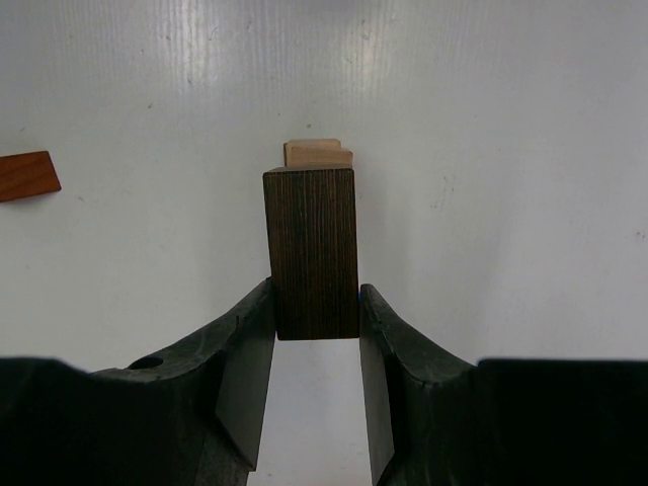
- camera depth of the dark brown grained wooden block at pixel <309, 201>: 13 cm.
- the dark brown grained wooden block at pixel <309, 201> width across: 3 cm.
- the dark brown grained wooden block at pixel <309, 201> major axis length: 6 cm.
